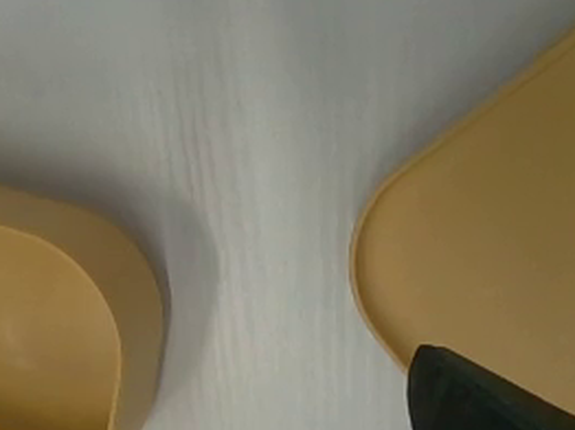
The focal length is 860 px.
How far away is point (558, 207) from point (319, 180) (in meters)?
0.07

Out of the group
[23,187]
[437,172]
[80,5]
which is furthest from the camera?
[23,187]

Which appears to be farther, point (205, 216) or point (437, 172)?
point (205, 216)

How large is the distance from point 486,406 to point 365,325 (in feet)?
0.53

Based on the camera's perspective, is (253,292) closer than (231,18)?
No

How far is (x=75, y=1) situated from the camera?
0.28m

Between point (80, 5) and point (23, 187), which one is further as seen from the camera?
point (23, 187)

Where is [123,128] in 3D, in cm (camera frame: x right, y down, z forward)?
(-5.4, -2.9, 28.3)

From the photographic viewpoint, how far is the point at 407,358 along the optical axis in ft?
0.89

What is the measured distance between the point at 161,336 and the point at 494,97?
13.2cm

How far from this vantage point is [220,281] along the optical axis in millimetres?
287

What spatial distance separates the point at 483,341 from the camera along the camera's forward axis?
0.26m

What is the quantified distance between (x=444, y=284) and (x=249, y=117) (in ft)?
0.26

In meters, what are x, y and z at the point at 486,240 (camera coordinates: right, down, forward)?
(0.056, 0.007, 0.256)

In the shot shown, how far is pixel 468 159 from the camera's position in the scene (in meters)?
0.25

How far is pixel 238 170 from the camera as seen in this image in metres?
0.28

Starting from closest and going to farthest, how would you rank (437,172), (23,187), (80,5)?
(437,172)
(80,5)
(23,187)

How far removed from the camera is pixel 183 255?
288mm

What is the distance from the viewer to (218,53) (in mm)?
268

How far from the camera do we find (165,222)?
0.29 metres

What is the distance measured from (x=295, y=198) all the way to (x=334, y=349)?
0.05m

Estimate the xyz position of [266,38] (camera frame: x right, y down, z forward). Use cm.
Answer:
(-0.7, -5.3, 26.3)

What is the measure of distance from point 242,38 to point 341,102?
0.04m
